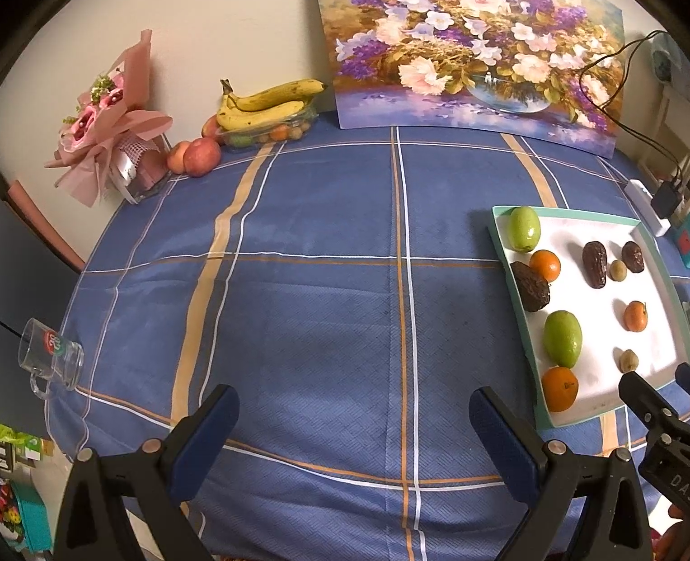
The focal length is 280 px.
closer one? the spot at x=260, y=185 / the spot at x=151, y=311
Answer in JSON.
Answer:
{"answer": "spot at x=151, y=311"}
closer one? the spot at x=232, y=359 / the spot at x=483, y=152
Answer in JSON.
Answer:
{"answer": "spot at x=232, y=359"}
closer one? the spot at x=507, y=348 / the spot at x=221, y=346
Answer in JSON.
Answer:
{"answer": "spot at x=507, y=348"}
Distance of the spot at x=360, y=459 from the lens (inches)? Answer in JSON.
Answer:
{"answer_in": 7.2}
What's the 3D distance the spot at x=483, y=152 to the spot at x=260, y=185 (inches)? Answer in JSON.
Answer:
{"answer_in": 13.4}
